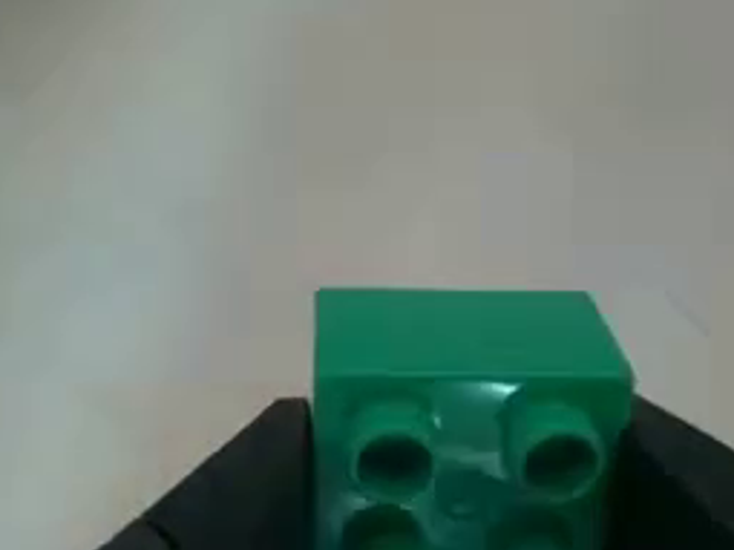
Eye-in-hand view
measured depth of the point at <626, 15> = 0.270 m
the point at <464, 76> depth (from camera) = 0.262 m
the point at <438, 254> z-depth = 0.252 m
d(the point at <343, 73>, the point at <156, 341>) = 0.090 m
